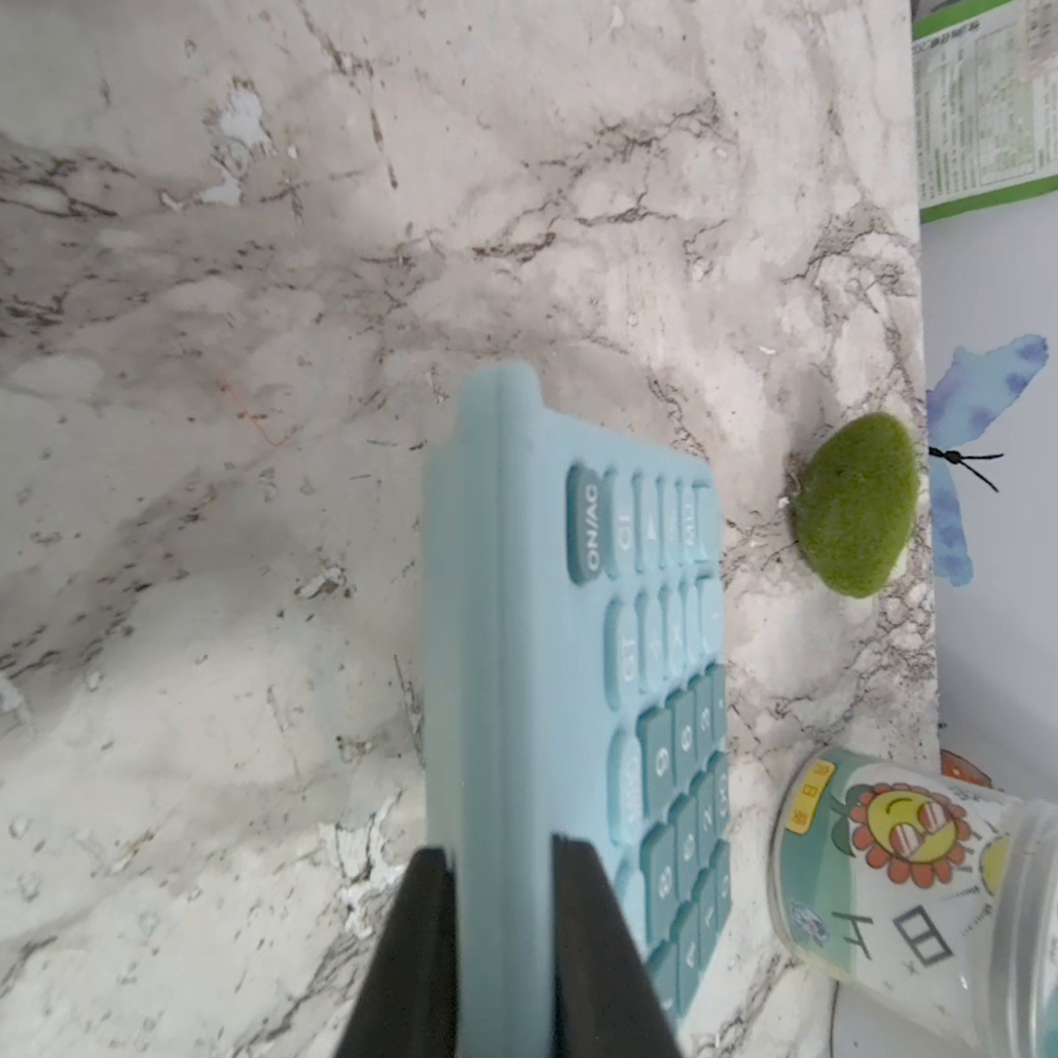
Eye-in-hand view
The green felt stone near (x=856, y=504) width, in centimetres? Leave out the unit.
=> 5.1
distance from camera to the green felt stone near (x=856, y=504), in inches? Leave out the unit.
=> 10.4
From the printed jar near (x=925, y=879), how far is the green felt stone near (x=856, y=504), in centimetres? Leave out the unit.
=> 12.4
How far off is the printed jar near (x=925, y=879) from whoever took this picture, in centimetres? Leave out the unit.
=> 24.0
